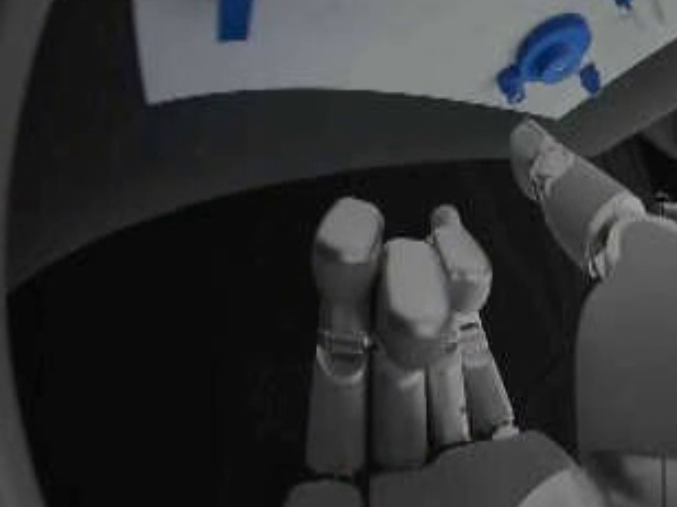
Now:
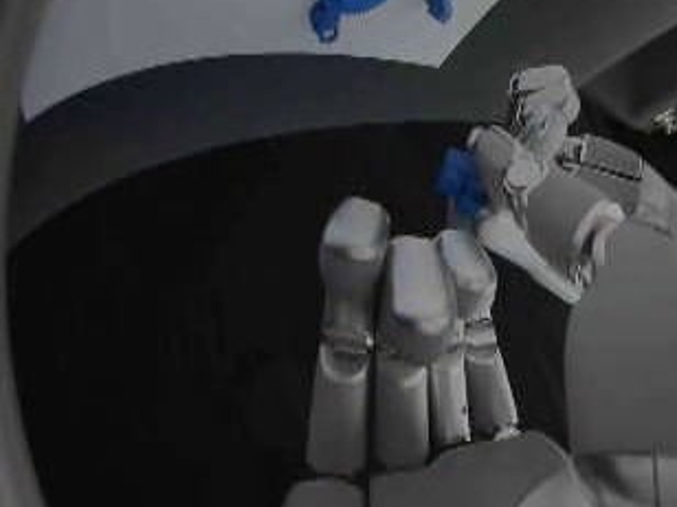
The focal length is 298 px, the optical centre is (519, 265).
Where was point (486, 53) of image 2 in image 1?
[591, 108]
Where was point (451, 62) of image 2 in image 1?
[564, 114]
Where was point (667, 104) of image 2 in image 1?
out of view
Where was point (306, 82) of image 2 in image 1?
[459, 123]
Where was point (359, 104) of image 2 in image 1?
[485, 143]
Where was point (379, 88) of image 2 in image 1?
[505, 132]
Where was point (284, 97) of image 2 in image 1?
[436, 134]
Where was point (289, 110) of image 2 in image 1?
[433, 145]
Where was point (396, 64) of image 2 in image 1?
[528, 115]
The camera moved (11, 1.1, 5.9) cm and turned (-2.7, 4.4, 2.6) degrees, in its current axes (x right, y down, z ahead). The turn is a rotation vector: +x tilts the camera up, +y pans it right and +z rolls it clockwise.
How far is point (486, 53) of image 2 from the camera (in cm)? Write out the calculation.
In image 1: (591, 108)
Lens distortion: too large to triangulate
Depth by eye ≈ 35.2 cm
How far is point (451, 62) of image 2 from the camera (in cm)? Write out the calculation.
In image 1: (564, 114)
Lens distortion: too large to triangulate
Depth by eye ≈ 33.1 cm
